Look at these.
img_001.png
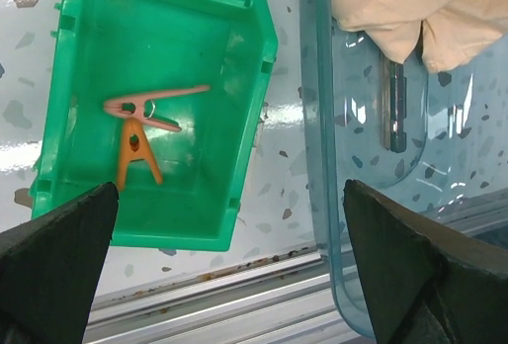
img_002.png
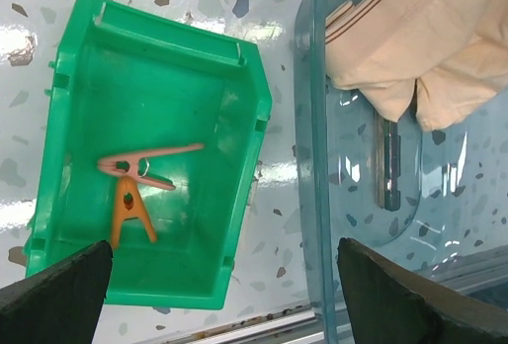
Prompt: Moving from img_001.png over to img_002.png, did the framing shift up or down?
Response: up

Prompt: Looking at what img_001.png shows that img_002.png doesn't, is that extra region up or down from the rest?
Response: down

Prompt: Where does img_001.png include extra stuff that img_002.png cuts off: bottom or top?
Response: bottom

